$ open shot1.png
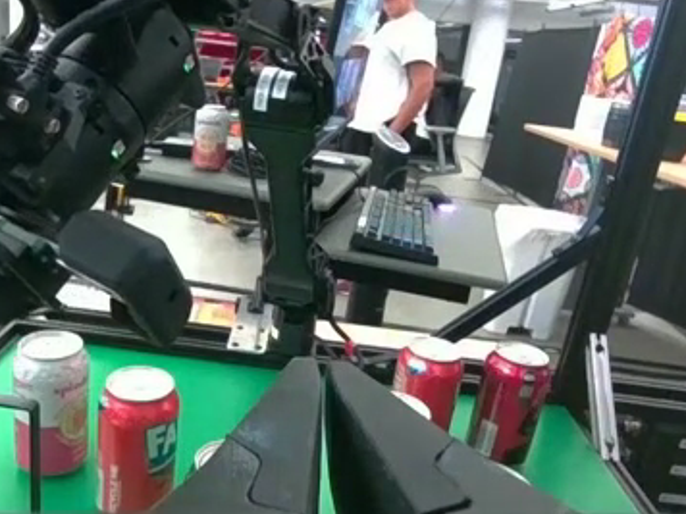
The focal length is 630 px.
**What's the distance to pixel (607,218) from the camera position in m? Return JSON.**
{"result_m": 0.757}

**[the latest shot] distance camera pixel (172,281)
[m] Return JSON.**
{"result_m": 0.235}

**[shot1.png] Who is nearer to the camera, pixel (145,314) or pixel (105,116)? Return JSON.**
{"result": "pixel (145,314)"}

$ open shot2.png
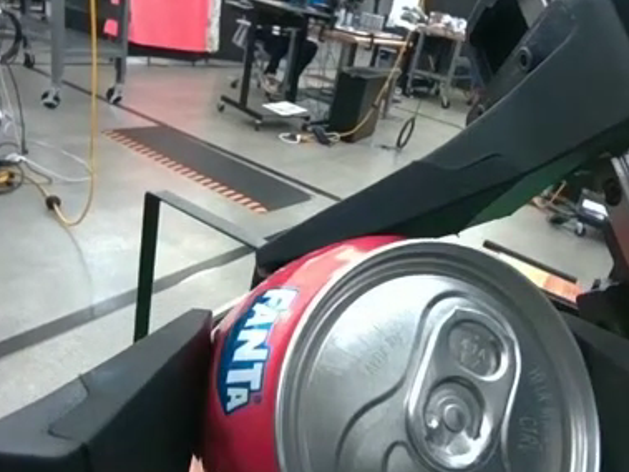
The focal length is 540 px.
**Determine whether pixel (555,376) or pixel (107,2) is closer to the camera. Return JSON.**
{"result": "pixel (555,376)"}

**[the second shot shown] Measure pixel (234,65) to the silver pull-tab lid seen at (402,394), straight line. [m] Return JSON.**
{"result_m": 6.243}

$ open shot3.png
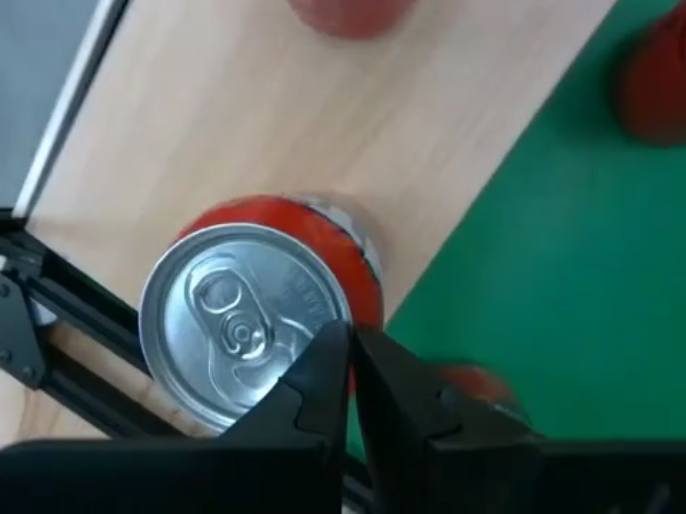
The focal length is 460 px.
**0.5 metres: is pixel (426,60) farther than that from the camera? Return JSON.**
{"result": false}

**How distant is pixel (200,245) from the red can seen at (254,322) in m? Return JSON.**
{"result_m": 0.024}

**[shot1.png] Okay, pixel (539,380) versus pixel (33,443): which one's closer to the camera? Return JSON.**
{"result": "pixel (33,443)"}

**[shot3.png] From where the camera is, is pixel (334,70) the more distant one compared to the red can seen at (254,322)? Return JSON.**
{"result": true}

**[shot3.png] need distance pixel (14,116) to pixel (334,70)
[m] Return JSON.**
{"result_m": 1.284}

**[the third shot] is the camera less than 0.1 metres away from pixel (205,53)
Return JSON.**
{"result": false}

